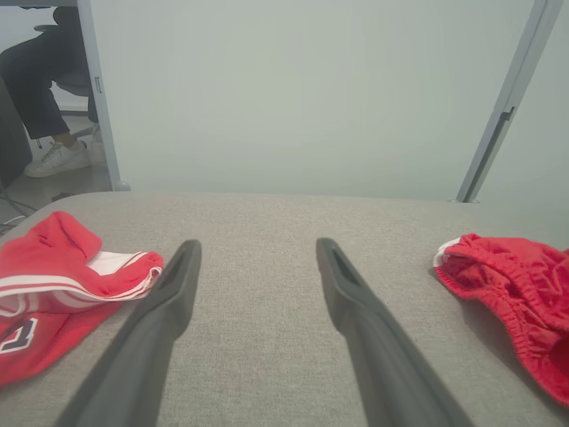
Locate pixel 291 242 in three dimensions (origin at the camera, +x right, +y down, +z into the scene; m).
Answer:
(0.008, 0.036, 0.358)

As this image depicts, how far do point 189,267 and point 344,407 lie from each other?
0.575 feet

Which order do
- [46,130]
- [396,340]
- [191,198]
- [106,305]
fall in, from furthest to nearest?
[46,130] → [191,198] → [106,305] → [396,340]

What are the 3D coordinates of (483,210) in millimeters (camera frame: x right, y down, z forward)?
(335, -4, 509)

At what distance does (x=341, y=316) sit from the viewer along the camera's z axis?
0.264 feet

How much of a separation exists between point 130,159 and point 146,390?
2.693 feet

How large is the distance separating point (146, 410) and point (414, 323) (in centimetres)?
26.0

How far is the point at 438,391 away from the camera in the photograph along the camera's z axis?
55 millimetres

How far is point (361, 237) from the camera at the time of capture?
38.0cm

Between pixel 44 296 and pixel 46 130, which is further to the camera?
pixel 46 130

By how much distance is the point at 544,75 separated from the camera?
0.739 m

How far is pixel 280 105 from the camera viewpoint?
0.725m

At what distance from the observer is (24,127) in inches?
52.19

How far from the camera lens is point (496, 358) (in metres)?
0.242

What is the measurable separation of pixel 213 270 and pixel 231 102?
0.531m

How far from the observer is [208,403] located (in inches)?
7.44

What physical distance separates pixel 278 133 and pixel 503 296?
609 millimetres

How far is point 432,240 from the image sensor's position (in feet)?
1.287

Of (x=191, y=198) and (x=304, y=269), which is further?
(x=191, y=198)

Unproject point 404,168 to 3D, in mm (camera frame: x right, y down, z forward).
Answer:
(327, -123, 830)

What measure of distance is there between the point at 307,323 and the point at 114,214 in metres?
0.310

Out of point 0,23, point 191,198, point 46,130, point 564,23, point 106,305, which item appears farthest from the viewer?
point 0,23
